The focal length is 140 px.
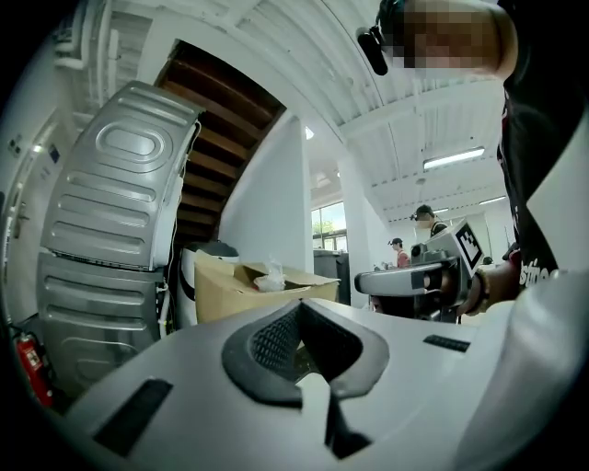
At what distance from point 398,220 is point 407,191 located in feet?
7.733

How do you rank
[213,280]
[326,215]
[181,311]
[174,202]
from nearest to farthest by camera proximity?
[213,280]
[174,202]
[181,311]
[326,215]

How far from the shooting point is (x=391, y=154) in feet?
6.399

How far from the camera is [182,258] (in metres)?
1.020

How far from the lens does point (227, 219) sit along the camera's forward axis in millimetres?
1988

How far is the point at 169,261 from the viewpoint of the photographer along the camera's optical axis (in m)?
0.649

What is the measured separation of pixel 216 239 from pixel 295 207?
68.89 inches

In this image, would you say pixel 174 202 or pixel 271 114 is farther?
pixel 271 114

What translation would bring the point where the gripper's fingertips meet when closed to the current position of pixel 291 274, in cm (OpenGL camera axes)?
(-3.7, -17.9, -64.5)

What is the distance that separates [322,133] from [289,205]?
1.075 metres

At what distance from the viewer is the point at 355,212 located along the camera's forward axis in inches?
63.64

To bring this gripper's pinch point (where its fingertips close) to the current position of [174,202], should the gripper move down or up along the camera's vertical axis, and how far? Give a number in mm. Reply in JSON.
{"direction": "up", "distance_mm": 203}

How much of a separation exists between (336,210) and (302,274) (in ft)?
14.984

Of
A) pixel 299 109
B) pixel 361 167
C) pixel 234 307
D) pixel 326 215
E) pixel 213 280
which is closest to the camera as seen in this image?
pixel 234 307

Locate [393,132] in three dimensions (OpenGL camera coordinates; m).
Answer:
(1.413, 1.478, -1.513)

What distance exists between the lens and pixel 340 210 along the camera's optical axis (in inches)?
192.89

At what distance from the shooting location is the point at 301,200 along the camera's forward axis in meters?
1.041

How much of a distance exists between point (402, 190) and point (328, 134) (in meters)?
2.875

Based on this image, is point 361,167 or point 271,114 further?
point 361,167

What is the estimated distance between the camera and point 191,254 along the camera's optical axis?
983 millimetres

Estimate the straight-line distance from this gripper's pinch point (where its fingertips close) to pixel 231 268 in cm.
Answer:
83.5

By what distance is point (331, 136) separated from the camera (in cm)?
146.9

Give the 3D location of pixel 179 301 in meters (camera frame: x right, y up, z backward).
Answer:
(-0.967, -0.568, -0.884)

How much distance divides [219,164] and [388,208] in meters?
4.896

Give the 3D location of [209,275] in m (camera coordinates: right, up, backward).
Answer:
(-0.344, -0.168, -0.483)

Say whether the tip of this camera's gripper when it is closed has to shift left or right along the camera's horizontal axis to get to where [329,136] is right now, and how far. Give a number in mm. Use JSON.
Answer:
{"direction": "right", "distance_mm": 387}

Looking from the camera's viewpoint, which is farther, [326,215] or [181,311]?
[326,215]
